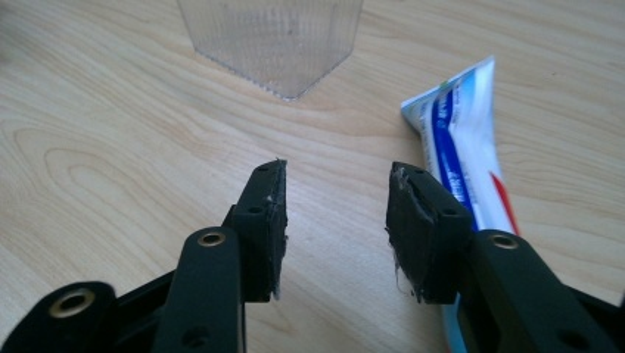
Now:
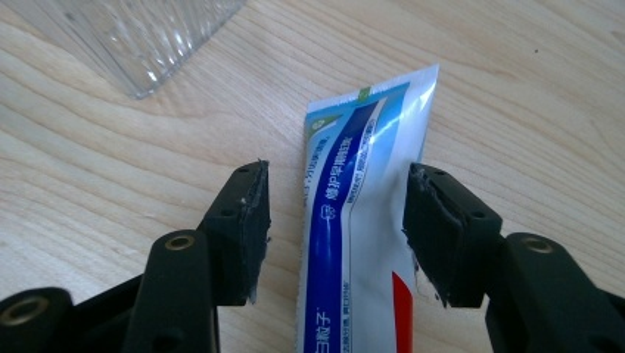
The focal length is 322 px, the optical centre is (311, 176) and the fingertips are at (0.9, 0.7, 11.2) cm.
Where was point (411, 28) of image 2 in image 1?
[461, 64]
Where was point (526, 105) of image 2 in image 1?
[557, 103]
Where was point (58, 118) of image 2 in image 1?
[242, 111]
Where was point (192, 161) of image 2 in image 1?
[328, 132]
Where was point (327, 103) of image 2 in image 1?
[417, 97]
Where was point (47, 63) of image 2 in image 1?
[235, 85]
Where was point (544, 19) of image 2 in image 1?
[554, 58]
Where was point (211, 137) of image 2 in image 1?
[339, 120]
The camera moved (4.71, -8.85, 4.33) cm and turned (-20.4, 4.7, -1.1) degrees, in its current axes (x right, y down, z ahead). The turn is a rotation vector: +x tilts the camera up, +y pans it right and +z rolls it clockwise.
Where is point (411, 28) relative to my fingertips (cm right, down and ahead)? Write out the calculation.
Match in image 1: (461, 64)
Lens distortion: small
Corrected for the turn = (461, 64) rotated by (20.4, -4.7, 1.1) degrees = (462, -78)
Shift in y = -78 - 28 = -106 px
Pixels from centre = -78 - 176 = -254 px
Depth = (focal length * move down - pixels from centre * move ahead) / shift = (322 * (-8.85) - (-254) * 4.33) / (-106) = (-2849.7 - (-1099.82)) / (-106) = -1749.88 / (-106) = 16.5 cm
Right of the camera = (x - centre x) * depth / focal length = (411 - 311) * 16.5 / 322 = 5.1 cm
Down from the camera = (y - centre y) * depth / focal length = (28 - 176) * 16.5 / 322 = -7.6 cm
Offset = (right, down, depth) - fingertips = (5.1, -7.6, 16.5) - (0.9, 0.7, 11.2) = (4.2, -8.3, 5.3) cm
Between the fingers? no
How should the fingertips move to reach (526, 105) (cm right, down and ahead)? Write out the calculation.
Match in image 1: (557, 103)
Lens distortion: small
Corrected for the turn = (557, 103) rotated by (20.4, -4.7, 1.1) degrees = (553, -20)
Shift in y = -20 - 105 = -125 px
Pixels from centre = -20 - 176 = -196 px
Depth = (focal length * move down - pixels from centre * move ahead) / shift = (322 * (-8.85) - (-196) * 4.33) / (-125) = (-2849.7 - (-848.68)) / (-125) = -2001.02 / (-125) = 16.0 cm
Right of the camera = (x - centre x) * depth / focal length = (526 - 311) * 16.0 / 322 = 10.7 cm
Down from the camera = (y - centre y) * depth / focal length = (105 - 176) * 16.0 / 322 = -3.5 cm
Offset = (right, down, depth) - fingertips = (10.7, -3.5, 16.0) - (0.9, 0.7, 11.2) = (9.8, -4.2, 4.8) cm
Between the fingers? no
